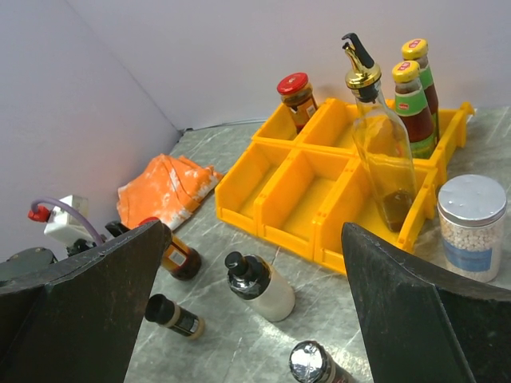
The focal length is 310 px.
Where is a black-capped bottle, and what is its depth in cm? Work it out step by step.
Position in the image: (254, 281)
Endpoints: (244, 300), (272, 268)
Apparent span = sqrt((272 - 244)**2 + (300 - 268)**2) = 43 px
Actual span ~ 5.7 cm
Distance from the camera = focal length * actual span / apparent span = 310 * 5.7 / 43 = 41.1 cm
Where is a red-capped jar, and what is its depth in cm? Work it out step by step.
Position in the image: (295, 88)
Endpoints: (288, 106), (312, 95)
Apparent span = sqrt((312 - 288)**2 + (106 - 95)**2) = 26 px
Actual span ~ 5.3 cm
Distance from the camera = focal length * actual span / apparent span = 310 * 5.3 / 26 = 63.2 cm
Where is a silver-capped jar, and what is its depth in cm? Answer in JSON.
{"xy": [473, 201], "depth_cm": 30.2}
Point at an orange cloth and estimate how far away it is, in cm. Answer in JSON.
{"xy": [172, 185], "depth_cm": 77.8}
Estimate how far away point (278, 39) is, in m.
0.634
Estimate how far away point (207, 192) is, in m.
0.746
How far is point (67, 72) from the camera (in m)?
0.772
